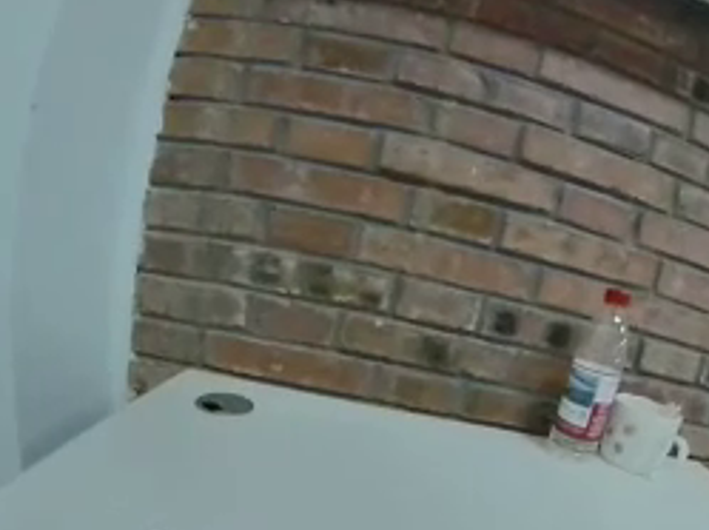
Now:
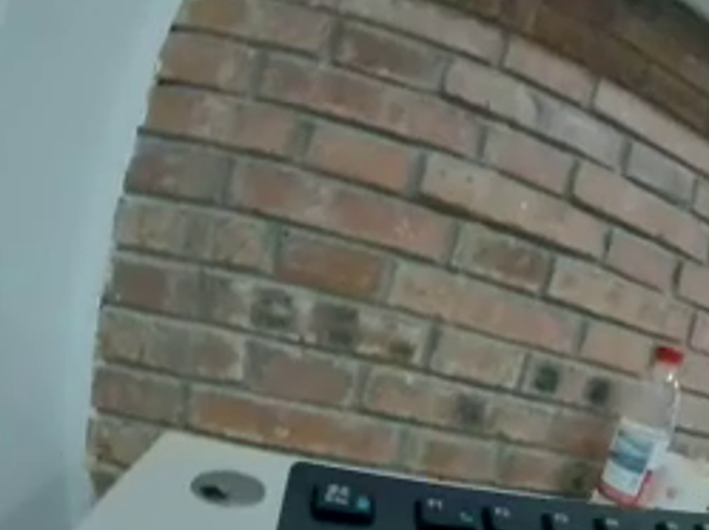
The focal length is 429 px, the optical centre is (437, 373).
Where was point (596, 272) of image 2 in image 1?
[549, 224]
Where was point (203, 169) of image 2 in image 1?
[207, 163]
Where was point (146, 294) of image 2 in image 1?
[170, 262]
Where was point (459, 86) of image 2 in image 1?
[411, 74]
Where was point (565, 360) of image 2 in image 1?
[522, 305]
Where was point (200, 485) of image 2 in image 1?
[202, 402]
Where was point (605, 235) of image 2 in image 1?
[556, 190]
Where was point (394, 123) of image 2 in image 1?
[355, 111]
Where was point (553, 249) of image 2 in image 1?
[505, 206]
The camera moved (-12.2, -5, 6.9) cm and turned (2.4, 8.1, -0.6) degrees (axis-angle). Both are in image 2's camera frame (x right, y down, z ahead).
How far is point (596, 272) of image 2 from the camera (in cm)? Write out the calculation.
Match in image 1: (549, 224)
Lens distortion: too large to triangulate
Depth ≈ 49.5 cm
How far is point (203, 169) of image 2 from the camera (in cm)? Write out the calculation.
Match in image 1: (207, 163)
Lens distortion: too large to triangulate
Depth ≈ 37.5 cm
